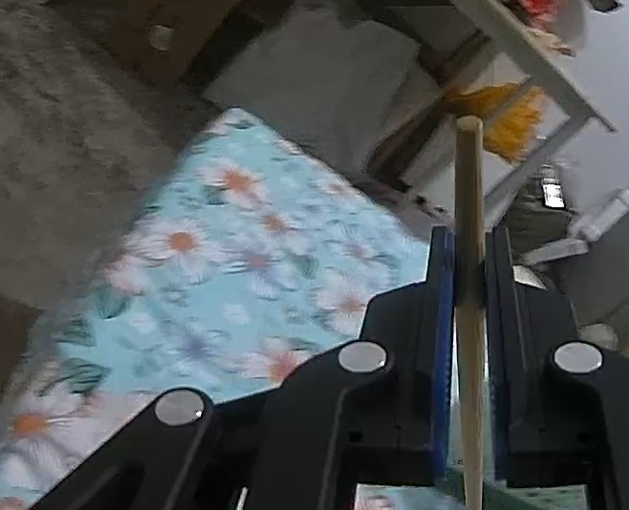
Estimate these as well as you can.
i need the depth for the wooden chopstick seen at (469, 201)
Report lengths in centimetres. 11.3 centimetres.
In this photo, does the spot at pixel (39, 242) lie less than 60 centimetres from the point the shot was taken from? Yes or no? No.
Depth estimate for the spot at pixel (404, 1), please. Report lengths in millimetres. 1861 millimetres.
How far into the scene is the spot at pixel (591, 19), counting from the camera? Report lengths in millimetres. 2032 millimetres.
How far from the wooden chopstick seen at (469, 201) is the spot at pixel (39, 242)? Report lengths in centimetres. 93.0 centimetres.
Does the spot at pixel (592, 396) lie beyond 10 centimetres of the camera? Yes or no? No.
